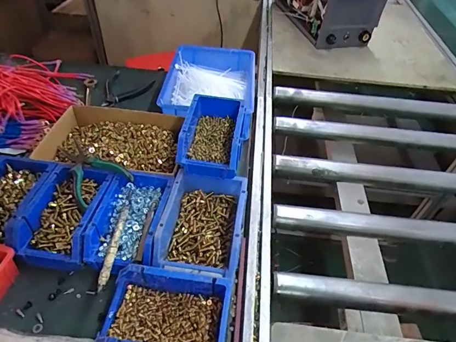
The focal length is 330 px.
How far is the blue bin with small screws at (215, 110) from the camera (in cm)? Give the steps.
Edges: (209, 96), (209, 176)
Physical size across the line of sight ≈ 14.5 cm
Size in the image = 176 − 96 = 80 px
Depth = focal length × physical size / size in the image = 330 × 14.5 / 80 = 59.8 cm
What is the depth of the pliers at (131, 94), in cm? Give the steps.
Edges: (105, 83), (154, 83)
Physical size across the line of sight ≈ 13.0 cm
Size in the image = 154 − 105 = 49 px
Depth = focal length × physical size / size in the image = 330 × 13.0 / 49 = 87.6 cm
